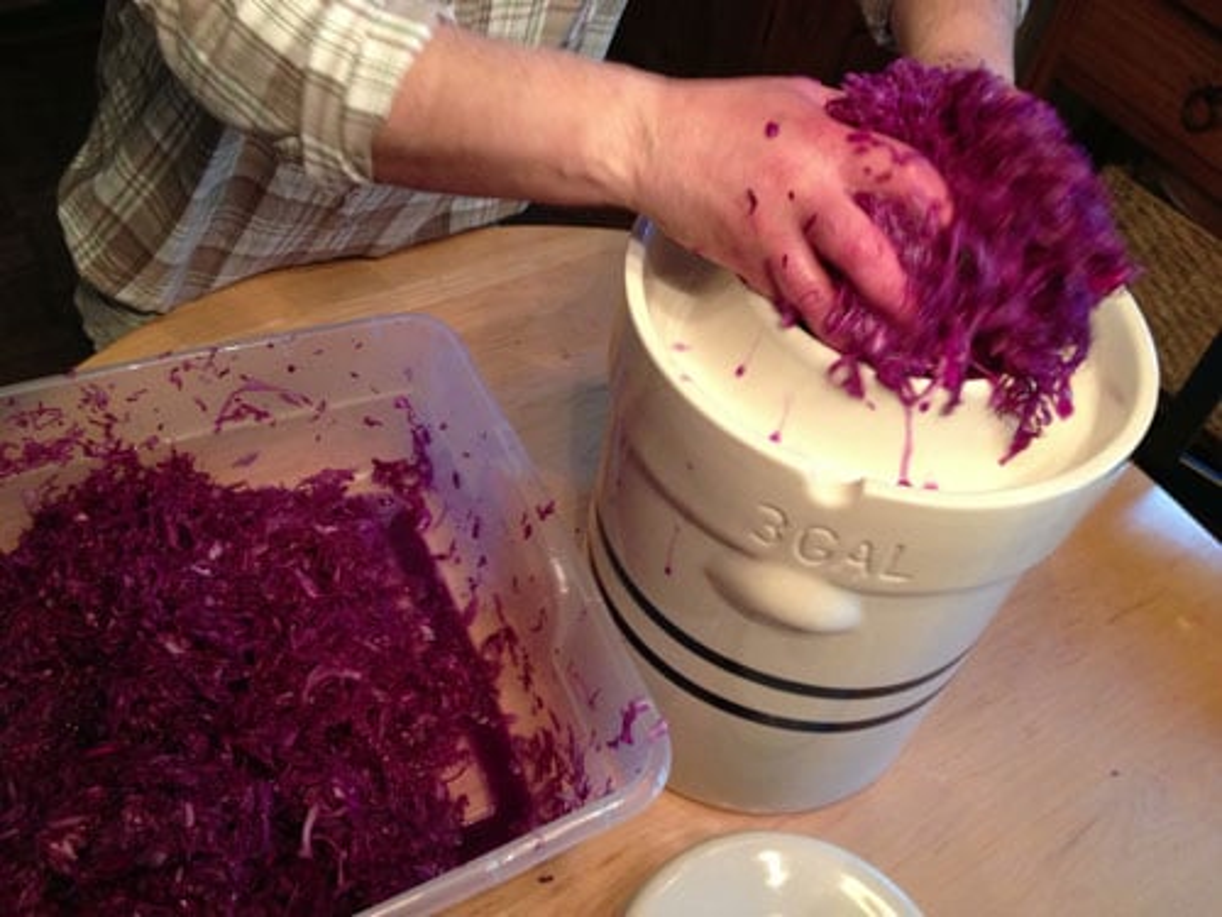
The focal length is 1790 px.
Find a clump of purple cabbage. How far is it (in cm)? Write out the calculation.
Position in the image: (986, 250)
Endpoints: (956, 69), (1010, 456)
Apparent size = sqrt((1010 - 956)^2 + (456 - 69)^2) = 391 px
Actual size: about 19.4 cm
Depth = focal length * actual size / apparent size = 1790 * 19.4 / 391 = 88.8 cm
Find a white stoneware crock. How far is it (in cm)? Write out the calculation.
Position in the image: (819, 531)
Endpoints: (624, 634), (1152, 346)
Apparent size = sqrt((1152 - 624)^2 + (634 - 346)^2) = 601 px
Actual size: about 30.7 cm
Depth = focal length * actual size / apparent size = 1790 * 30.7 / 601 = 91.4 cm
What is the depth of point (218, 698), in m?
1.068
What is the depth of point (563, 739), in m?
1.082
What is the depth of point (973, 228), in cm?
88.3
